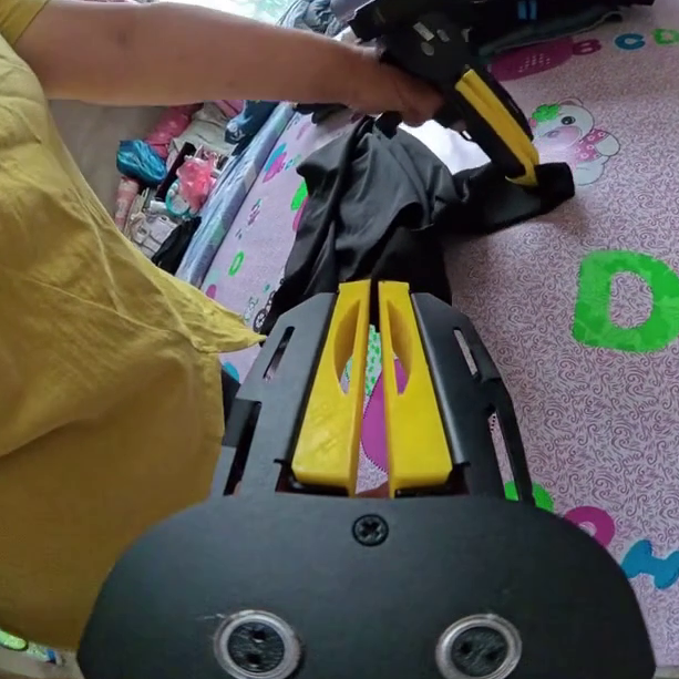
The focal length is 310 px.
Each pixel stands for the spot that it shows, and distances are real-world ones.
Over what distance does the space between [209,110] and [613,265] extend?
11.368 ft

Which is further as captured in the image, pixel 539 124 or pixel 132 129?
pixel 132 129

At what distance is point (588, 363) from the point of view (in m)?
0.185

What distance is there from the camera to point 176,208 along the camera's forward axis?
6.702 ft

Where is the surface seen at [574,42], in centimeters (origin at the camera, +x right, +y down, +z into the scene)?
(31.9, -39.2, 21.3)

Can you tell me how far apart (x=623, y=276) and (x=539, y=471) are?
0.161m

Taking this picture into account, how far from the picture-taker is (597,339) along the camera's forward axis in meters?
0.183

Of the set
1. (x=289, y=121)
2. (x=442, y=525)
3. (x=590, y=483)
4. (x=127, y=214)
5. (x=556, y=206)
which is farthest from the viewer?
(x=127, y=214)

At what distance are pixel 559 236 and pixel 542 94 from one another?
0.219m

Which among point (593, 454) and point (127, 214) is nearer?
point (593, 454)

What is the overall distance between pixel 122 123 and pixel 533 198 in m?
3.994

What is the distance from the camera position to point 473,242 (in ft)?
0.956

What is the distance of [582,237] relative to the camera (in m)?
0.204

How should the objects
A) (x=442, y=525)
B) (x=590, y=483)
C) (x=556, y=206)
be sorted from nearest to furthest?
(x=442, y=525) < (x=590, y=483) < (x=556, y=206)

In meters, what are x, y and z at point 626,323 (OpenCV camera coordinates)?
(0.207, -0.002, 0.167)

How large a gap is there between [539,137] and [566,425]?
0.983 feet

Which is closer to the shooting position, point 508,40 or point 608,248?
point 608,248

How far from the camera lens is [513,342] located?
23.7 centimetres

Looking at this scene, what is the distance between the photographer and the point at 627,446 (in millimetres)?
149

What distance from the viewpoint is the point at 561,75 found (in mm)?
231

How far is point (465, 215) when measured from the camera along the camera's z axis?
0.301 meters

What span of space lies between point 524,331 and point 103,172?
12.919 feet

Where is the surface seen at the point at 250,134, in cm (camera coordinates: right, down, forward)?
(-48.8, -103.9, 136.2)
